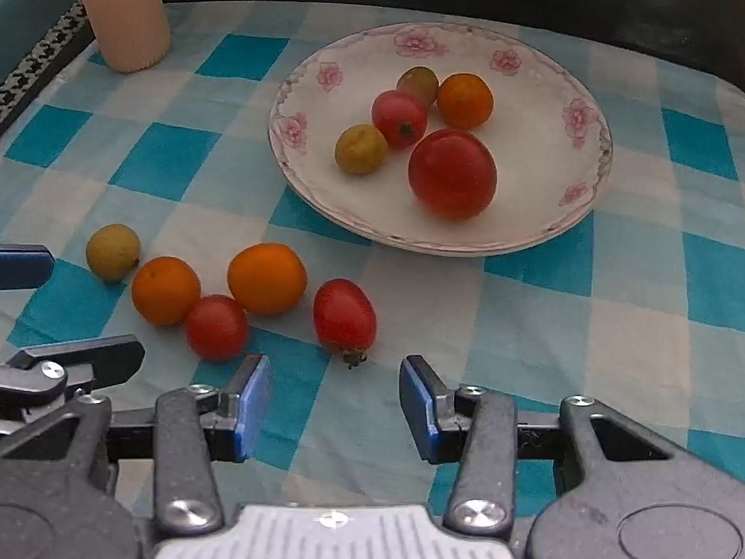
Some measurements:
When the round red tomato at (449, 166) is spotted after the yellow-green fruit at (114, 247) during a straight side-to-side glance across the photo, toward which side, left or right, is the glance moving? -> Right
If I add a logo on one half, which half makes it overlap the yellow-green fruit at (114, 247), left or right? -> Left
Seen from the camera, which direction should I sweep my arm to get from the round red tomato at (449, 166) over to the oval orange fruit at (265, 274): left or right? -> Left
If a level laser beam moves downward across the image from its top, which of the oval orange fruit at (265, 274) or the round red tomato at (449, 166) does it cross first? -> The round red tomato
